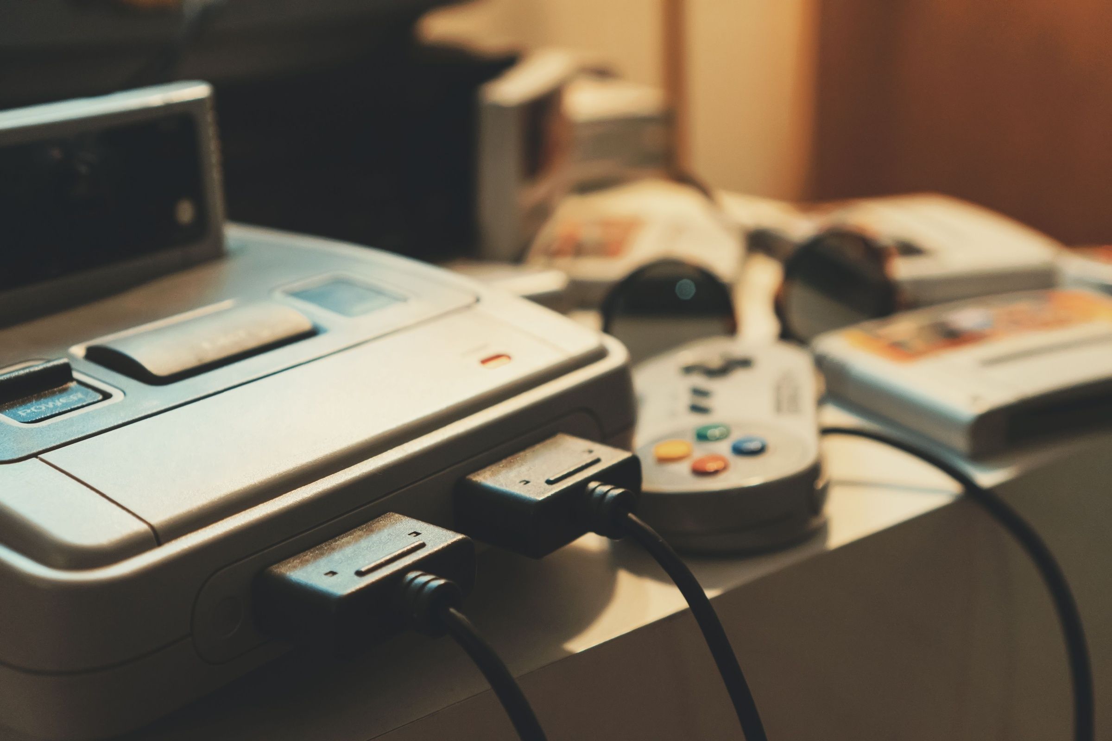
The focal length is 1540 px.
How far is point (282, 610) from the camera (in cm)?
37.0
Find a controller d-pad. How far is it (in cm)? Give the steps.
Location: (718, 366)
Opposite edges: (683, 371), (752, 361)
Apparent size = √((752 − 683)² + (371 − 361)²) = 70 px
True size ≈ 2.4 cm
Distance from the camera = focal length × true size ÷ apparent size = 1540 × 2.4 ÷ 70 = 52.8 cm
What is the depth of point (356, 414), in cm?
40.4
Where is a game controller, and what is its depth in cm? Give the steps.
Location: (729, 447)
Opposite edges: (714, 338), (748, 551)
Apparent size = √((748 − 714)² + (551 − 338)²) = 216 px
True size ≈ 6.5 cm
Distance from the camera = focal length × true size ÷ apparent size = 1540 × 6.5 ÷ 216 = 46.3 cm
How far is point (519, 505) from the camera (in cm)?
39.5
